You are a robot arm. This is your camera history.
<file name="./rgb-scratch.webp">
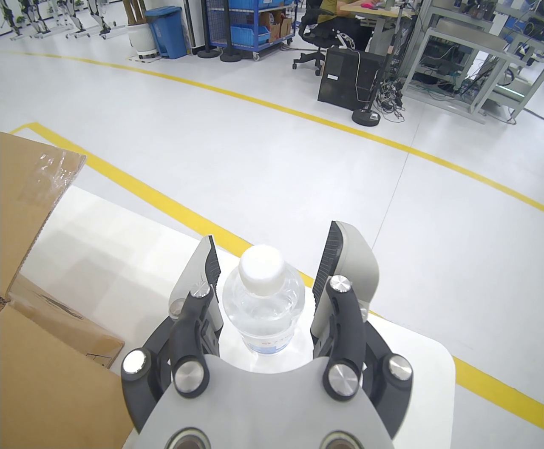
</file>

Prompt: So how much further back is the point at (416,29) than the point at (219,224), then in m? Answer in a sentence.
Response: The point at (416,29) is 0.94 metres farther back.

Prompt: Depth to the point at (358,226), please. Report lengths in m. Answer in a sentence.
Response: It's roughly 1.20 metres from the lens.

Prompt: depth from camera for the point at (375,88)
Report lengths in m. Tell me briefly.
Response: About 1.88 metres.

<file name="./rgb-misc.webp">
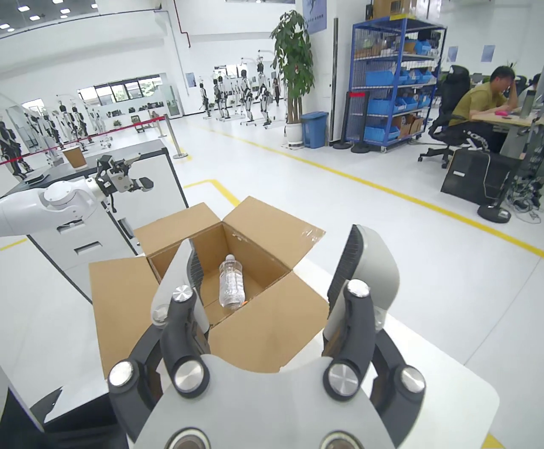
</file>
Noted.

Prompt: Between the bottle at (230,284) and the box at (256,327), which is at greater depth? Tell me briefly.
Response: Looks like the bottle.

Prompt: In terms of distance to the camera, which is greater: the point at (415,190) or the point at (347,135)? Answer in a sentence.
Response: The point at (347,135) sits farther back.

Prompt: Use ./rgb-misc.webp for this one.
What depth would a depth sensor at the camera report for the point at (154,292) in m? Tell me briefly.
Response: Estimated at 0.42 metres.

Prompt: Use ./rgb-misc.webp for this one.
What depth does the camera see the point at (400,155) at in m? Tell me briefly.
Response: About 3.11 metres.

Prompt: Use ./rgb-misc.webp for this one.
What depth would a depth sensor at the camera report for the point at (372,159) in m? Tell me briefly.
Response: 3.04 metres or so.

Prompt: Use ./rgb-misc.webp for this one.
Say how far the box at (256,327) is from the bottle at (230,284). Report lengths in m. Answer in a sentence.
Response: I'd say 0.23 metres.

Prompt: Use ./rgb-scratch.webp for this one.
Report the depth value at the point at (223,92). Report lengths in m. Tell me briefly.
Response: 2.23 metres, roughly.

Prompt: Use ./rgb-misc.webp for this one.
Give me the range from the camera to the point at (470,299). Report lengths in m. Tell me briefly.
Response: Depth: 1.17 metres.

